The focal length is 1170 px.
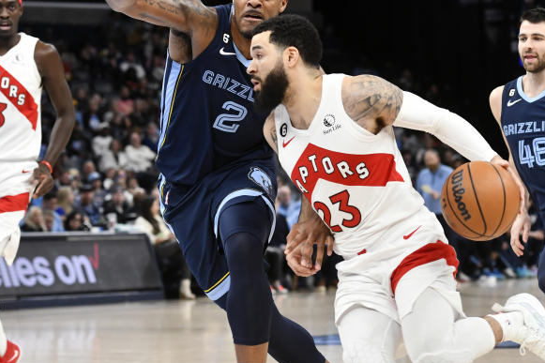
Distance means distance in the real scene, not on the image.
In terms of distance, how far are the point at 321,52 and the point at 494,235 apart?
3.09ft

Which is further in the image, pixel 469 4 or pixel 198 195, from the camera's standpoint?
pixel 469 4

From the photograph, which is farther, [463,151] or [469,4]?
[469,4]

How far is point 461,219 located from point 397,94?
0.54 metres

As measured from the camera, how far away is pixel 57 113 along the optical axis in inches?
269

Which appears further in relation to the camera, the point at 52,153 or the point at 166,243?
the point at 166,243

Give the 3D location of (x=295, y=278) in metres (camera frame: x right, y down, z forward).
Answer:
(0.34, 1.42, 17.16)

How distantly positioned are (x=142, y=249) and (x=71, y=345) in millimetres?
6255

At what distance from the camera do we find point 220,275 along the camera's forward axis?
484 centimetres

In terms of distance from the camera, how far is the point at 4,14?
6.62 metres

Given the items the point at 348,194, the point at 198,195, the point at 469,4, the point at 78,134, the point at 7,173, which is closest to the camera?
the point at 348,194

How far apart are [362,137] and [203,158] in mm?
1006

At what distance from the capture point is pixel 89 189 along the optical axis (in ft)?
56.2

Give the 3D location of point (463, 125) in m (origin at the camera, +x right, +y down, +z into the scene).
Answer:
(0.68, -0.20, 4.16)

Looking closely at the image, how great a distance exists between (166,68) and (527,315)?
189cm

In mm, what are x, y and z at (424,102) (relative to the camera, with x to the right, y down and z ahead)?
(540, -280, 4161)

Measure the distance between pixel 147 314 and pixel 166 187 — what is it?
8363 mm

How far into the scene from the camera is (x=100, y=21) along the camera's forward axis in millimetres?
26109

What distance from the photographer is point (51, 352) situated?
908 cm

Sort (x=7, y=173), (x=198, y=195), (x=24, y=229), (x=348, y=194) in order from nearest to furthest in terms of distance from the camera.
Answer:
(x=348, y=194)
(x=198, y=195)
(x=7, y=173)
(x=24, y=229)

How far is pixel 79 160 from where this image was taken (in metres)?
19.2

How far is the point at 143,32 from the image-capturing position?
965 inches

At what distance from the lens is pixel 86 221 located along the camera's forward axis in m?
15.8
